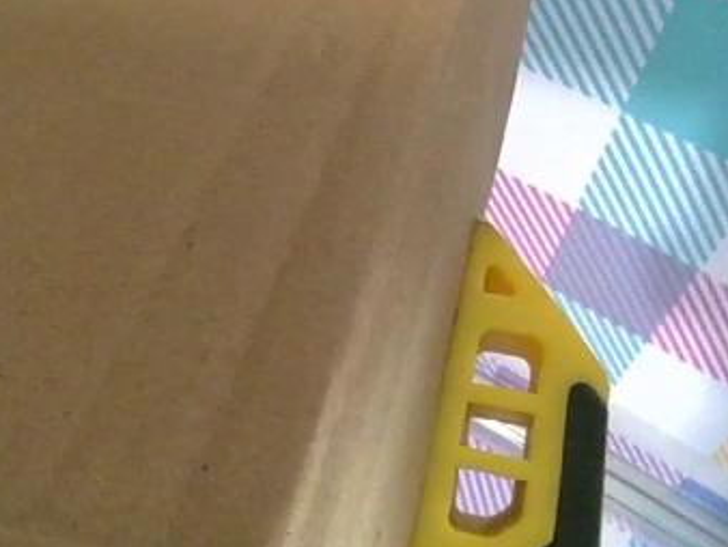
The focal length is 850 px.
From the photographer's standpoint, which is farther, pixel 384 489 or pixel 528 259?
pixel 528 259

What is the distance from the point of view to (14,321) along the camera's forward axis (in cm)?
8.7

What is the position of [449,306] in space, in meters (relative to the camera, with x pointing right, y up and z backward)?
(0.013, -0.005, -0.132)

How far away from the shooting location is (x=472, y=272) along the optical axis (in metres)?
0.143

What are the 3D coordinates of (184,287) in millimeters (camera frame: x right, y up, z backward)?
(-19, -1, -89)

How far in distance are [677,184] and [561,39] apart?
0.114m

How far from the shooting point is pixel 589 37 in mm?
515

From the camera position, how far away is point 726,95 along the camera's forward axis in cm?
49.4

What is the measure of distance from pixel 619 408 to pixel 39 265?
69.1cm

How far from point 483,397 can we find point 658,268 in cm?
50.5

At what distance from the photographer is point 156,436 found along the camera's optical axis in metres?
0.077

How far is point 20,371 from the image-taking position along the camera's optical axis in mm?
83

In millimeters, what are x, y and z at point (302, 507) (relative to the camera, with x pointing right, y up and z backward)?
(-5, -21, -74)

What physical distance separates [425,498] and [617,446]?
691 millimetres

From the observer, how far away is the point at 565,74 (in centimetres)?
53.9

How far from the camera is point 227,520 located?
72mm

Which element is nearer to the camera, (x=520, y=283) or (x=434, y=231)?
(x=434, y=231)

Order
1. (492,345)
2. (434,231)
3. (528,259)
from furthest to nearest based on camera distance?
1. (528,259)
2. (492,345)
3. (434,231)

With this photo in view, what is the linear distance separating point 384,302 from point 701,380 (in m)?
0.615

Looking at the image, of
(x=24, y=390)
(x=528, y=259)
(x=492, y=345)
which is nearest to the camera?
(x=24, y=390)

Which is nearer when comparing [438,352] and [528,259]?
[438,352]

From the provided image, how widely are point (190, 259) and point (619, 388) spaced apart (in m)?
0.668

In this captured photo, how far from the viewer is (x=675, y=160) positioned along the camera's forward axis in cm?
53.9
